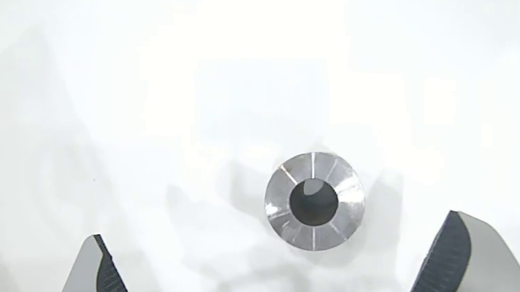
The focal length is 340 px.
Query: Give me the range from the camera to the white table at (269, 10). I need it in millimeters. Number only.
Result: 160
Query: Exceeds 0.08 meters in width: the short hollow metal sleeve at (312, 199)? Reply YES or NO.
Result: NO
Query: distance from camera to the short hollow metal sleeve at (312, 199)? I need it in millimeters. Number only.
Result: 128
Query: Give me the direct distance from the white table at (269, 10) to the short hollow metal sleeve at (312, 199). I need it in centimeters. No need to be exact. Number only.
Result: 10
